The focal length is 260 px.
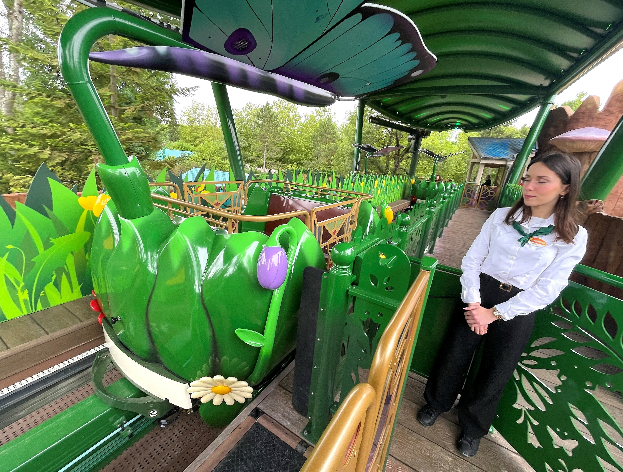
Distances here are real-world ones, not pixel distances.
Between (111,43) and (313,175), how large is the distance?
6854 millimetres

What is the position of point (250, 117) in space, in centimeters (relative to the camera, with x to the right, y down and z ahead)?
(-564, -1090, 2358)

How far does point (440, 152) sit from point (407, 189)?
1725 centimetres

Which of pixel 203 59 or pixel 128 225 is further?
pixel 203 59

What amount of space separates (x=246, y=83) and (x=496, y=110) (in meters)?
7.84

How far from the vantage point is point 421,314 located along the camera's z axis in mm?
949

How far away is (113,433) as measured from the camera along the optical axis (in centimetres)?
157

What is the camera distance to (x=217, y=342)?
1.34 m

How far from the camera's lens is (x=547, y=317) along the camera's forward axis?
1181 mm

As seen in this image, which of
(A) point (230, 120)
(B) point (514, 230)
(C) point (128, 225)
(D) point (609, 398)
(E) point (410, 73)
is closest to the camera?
(B) point (514, 230)

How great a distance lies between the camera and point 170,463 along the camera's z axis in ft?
5.78

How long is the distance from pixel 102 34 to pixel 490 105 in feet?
29.0

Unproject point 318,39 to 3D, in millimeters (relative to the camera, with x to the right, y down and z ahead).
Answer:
(77, -2117, 2750)

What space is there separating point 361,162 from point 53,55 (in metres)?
17.3

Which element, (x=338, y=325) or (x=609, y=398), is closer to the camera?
(x=338, y=325)

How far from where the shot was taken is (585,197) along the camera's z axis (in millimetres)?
2270

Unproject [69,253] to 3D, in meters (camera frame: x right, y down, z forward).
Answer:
(-2.07, 0.15, 2.19)

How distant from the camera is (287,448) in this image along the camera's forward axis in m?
1.31

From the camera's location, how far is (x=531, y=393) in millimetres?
1755

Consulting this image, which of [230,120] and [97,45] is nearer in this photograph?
[230,120]

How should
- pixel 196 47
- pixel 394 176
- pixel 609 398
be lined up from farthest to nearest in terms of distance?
pixel 394 176 > pixel 196 47 > pixel 609 398

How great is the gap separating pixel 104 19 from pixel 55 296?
2133mm

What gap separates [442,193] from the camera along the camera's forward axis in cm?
554
